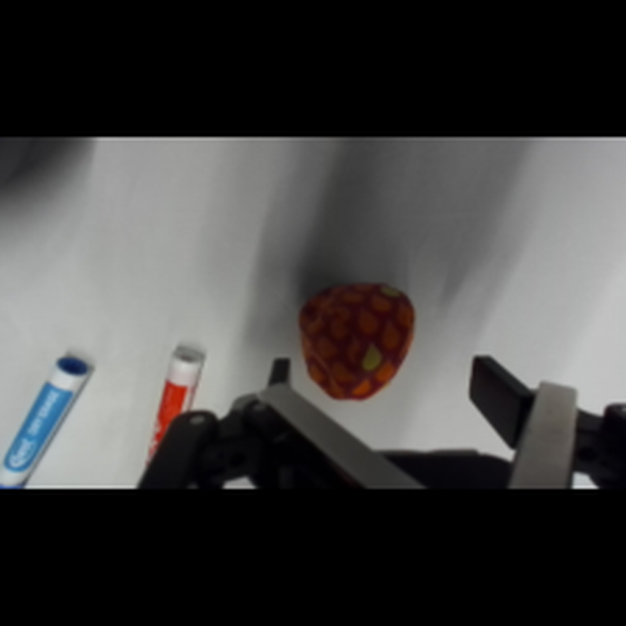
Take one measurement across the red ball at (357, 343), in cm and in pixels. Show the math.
Actual span ≈ 5.6 cm
Endpoints: (357, 283), (357, 398)
Apparent span = 398 - 283 = 115 px
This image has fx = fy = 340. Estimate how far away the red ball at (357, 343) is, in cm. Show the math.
Distance from the camera = focal length × actual span / apparent span = 340 × 5.6 / 115 = 16.6 cm
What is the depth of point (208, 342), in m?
0.207
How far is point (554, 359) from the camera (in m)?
0.228
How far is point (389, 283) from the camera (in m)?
0.205
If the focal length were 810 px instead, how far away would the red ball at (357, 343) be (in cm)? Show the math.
Distance from the camera = focal length × actual span / apparent span = 810 × 5.6 / 115 = 39.4 cm
